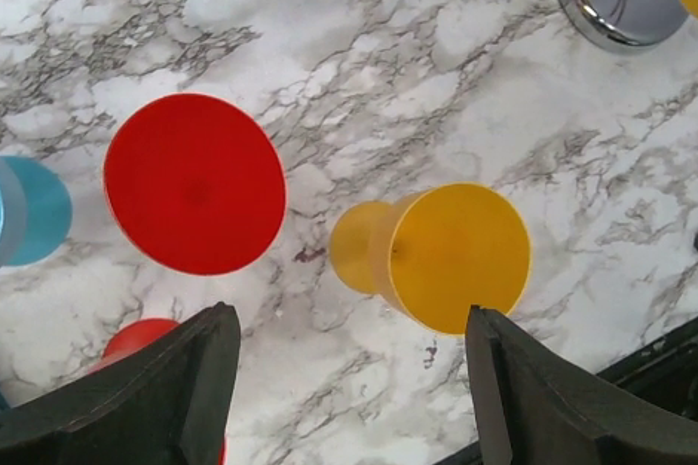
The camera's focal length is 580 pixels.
### If this image were displayed mirrored, would the red bowl at (196, 187) show up on the left or right half?
right

### To make the centring error on the red bowl at (196, 187) worse, should the camera be rotated right or left?
right

